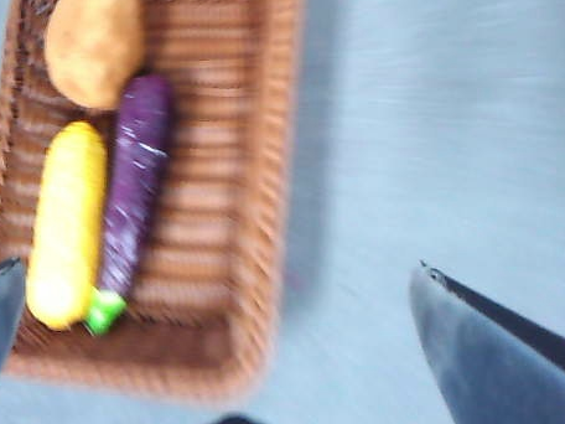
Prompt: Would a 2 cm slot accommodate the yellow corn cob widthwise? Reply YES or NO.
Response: NO.

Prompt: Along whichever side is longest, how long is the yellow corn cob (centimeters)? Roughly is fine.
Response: 13

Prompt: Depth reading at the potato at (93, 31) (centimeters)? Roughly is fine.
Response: 35

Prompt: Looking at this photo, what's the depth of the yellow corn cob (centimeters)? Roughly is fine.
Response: 35

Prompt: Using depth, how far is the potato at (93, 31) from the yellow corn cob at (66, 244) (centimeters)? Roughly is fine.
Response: 13

